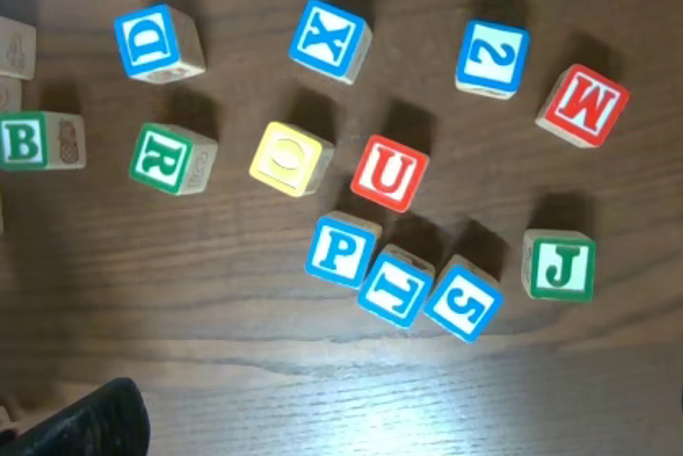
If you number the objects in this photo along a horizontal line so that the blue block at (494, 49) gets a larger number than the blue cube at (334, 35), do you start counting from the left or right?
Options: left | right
left
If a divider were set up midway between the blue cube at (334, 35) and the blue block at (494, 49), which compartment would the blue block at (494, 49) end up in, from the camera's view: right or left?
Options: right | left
right
